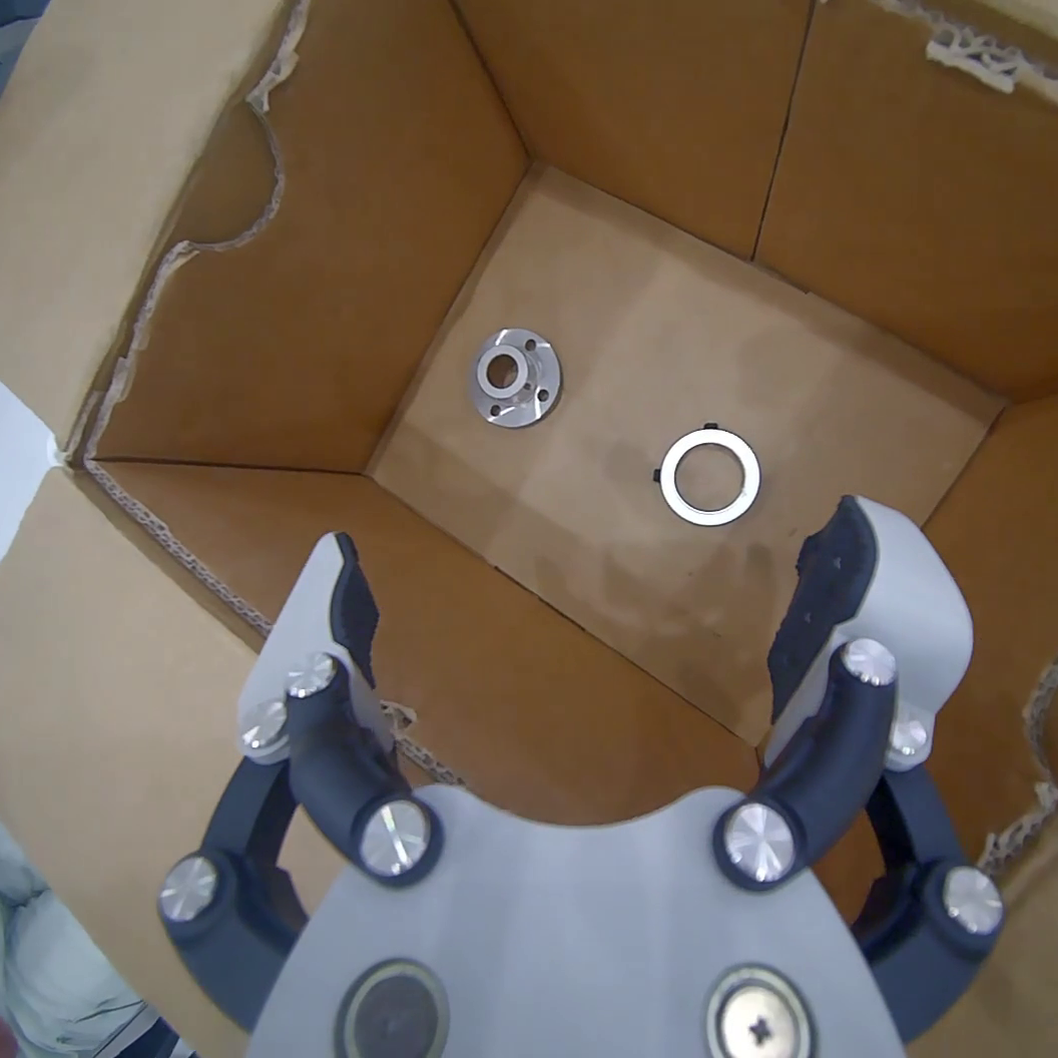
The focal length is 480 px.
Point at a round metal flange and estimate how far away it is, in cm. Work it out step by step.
Pixel: (513, 387)
Endpoints: (507, 427), (524, 328)
Span in the image = √((524 − 507)² + (427 − 328)²) = 100 px
Actual span ≈ 5.7 cm
Distance from the camera = focal length × actual span / span in the image = 480 × 5.7 / 100 = 27.4 cm
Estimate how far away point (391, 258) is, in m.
0.229
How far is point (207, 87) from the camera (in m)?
0.141
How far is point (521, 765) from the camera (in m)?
0.150
